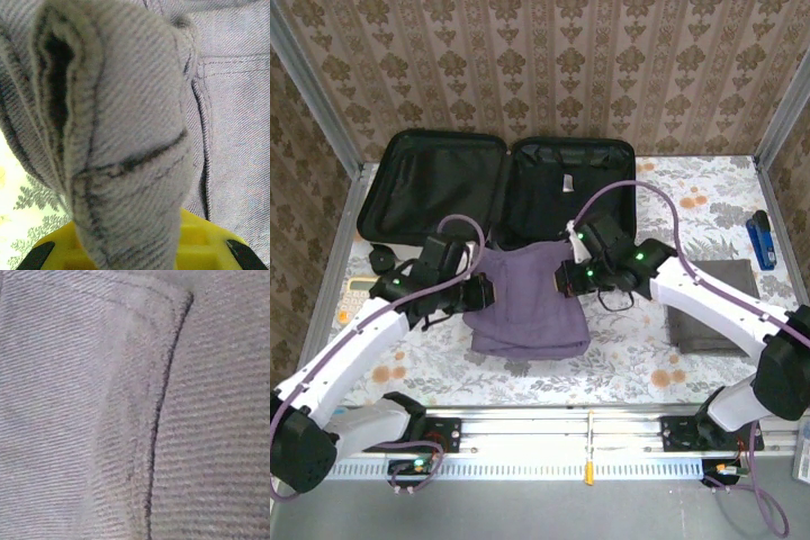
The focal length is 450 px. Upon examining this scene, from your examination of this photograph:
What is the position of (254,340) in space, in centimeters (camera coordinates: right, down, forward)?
(1.8, -1.0, 6.7)

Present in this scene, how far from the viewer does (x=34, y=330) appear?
0.147 m

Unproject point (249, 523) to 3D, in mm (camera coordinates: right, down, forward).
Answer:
(15, 16, 58)

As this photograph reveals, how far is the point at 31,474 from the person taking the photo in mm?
152

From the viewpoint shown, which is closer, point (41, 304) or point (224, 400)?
point (224, 400)

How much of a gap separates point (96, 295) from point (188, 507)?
3.52 inches

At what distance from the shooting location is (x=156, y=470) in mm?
70

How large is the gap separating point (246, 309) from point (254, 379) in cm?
1.4

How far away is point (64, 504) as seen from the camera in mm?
149

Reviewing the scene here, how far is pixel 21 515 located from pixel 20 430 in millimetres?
29

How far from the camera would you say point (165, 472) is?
69 mm

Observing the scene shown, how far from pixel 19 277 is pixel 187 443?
3.94 inches

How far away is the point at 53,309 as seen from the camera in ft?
0.471

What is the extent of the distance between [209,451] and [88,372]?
0.266 ft

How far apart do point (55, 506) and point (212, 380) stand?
0.097m

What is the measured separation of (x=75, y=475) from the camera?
147 mm

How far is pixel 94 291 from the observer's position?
0.137 metres

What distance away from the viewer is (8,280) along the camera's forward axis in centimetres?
14.6

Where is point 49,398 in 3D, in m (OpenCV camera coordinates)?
(-0.027, -0.002, 0.148)

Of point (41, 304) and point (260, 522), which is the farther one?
point (41, 304)
